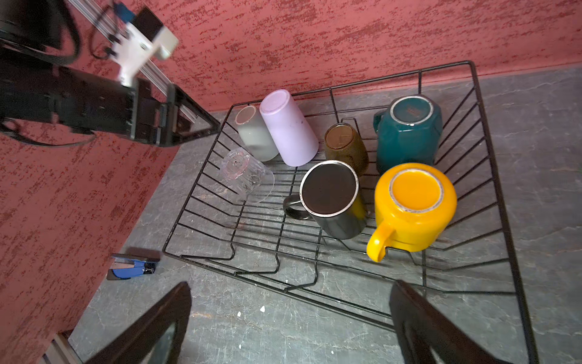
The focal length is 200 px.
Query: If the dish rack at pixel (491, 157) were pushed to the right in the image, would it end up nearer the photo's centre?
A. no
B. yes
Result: A.
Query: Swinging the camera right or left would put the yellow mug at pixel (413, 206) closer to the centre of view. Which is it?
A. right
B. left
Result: A.
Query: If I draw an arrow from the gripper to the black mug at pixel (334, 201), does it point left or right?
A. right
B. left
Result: A.
